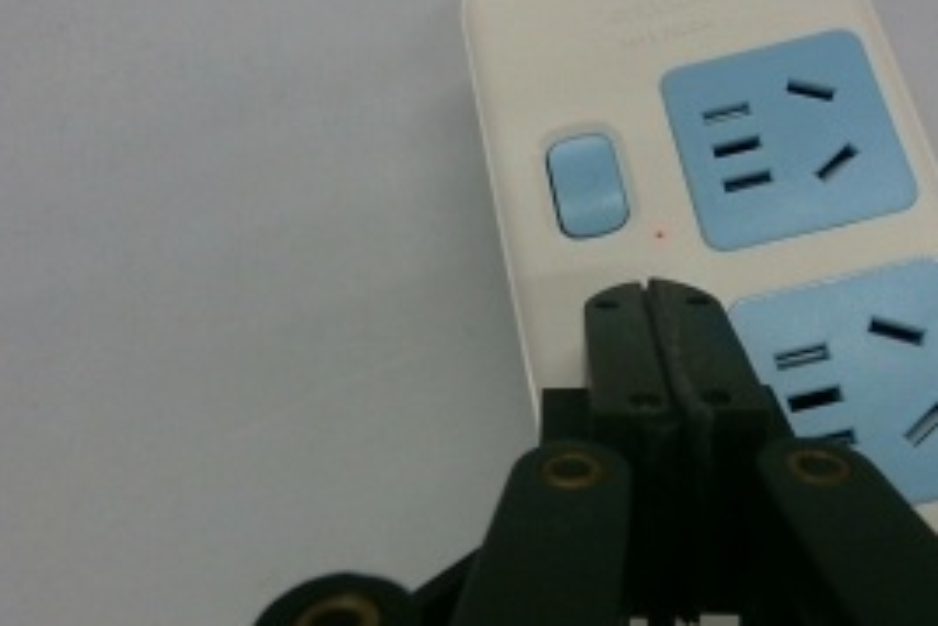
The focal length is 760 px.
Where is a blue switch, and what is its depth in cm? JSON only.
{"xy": [586, 183], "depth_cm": 12.3}
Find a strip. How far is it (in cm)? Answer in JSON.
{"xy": [750, 145], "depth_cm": 12.2}
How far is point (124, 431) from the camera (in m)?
0.150
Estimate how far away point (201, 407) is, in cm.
14.9
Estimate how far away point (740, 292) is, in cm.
11.5
